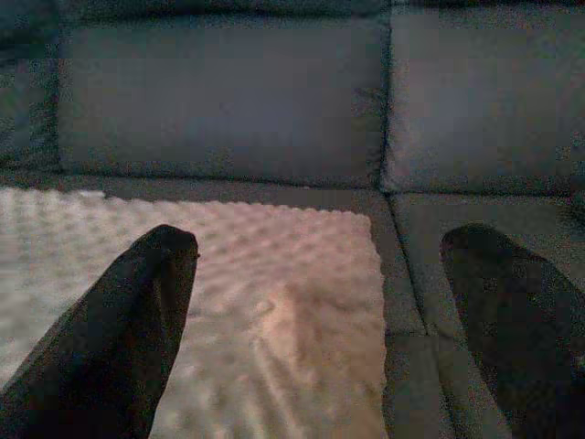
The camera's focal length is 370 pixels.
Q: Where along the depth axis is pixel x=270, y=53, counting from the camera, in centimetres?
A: 53.3 cm.
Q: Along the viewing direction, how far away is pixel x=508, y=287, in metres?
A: 0.072 m.
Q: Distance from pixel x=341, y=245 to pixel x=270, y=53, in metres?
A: 0.358 m.
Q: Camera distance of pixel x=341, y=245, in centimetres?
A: 29.8 cm.
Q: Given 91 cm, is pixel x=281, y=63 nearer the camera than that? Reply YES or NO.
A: YES.
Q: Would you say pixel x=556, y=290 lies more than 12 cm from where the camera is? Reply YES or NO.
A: NO.
